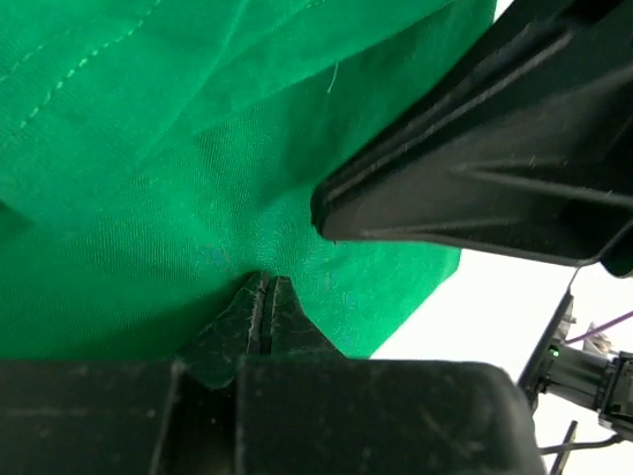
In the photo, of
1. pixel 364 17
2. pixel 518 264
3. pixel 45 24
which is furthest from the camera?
pixel 518 264

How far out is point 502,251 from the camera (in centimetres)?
13.2

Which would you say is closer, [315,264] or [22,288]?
[22,288]

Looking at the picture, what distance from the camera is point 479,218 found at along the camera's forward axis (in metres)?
0.130

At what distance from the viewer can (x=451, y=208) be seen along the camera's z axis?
124mm

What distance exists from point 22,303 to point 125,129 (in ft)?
0.145

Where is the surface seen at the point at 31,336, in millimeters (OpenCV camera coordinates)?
(-63, 22, 96)

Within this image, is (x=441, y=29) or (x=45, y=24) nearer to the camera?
(x=45, y=24)

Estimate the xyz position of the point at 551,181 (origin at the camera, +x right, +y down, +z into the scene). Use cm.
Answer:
(5.9, -1.4, 11.7)

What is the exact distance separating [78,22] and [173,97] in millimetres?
20

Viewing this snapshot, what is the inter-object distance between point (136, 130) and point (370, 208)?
58mm

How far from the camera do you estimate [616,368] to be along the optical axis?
1.687 ft

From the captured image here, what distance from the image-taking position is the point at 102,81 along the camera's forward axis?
3.09 inches

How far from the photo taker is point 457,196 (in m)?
0.121

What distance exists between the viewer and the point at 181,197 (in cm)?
11.0

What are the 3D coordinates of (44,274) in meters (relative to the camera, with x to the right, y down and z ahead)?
(-0.059, 0.008, 0.093)

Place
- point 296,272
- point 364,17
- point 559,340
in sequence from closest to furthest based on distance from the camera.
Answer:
point 364,17 → point 296,272 → point 559,340

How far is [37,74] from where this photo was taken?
7.2 cm

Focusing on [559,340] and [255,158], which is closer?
[255,158]

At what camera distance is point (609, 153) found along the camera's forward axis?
4.80 inches

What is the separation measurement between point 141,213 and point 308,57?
0.054m

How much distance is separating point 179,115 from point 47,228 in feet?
0.116

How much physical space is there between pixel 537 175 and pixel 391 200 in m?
0.038
